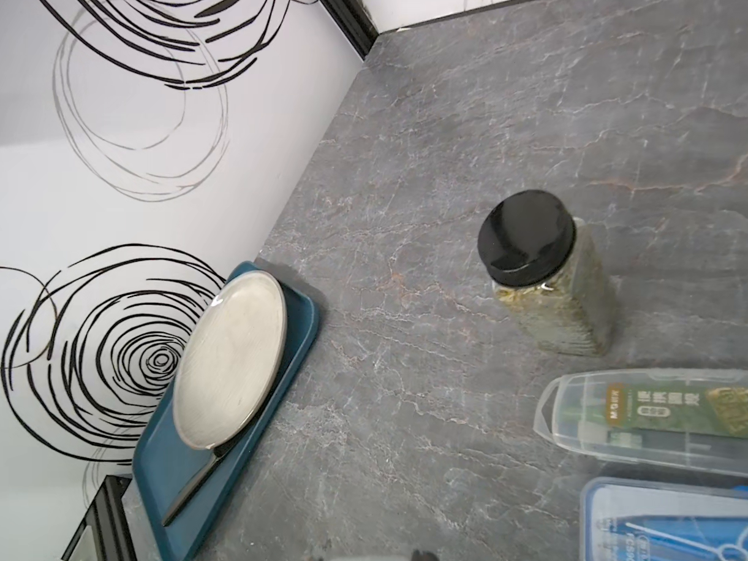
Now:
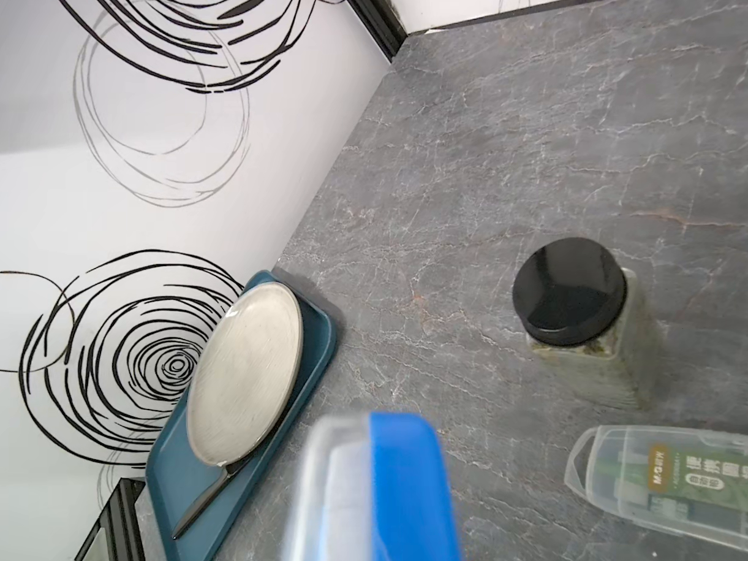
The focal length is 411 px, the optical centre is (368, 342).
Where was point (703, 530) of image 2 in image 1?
[654, 454]
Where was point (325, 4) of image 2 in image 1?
[299, 4]
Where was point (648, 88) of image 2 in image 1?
[598, 72]
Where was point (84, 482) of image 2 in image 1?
[69, 482]
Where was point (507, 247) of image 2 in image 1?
[477, 222]
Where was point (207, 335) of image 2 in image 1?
[190, 328]
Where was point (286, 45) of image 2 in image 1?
[262, 43]
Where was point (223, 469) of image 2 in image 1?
[212, 453]
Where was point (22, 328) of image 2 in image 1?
[3, 324]
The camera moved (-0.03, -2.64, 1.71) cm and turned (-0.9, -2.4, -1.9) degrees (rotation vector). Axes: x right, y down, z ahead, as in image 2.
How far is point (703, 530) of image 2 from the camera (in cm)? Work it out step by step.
In image 1: (654, 454)
Lens distortion: small, but non-square pixels can throw off triangulation
Estimated depth ≈ 18.3 cm
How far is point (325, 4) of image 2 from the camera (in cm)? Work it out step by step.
In image 1: (299, 4)
Lens distortion: small, but non-square pixels can throw off triangulation
Estimated depth ≈ 54.1 cm
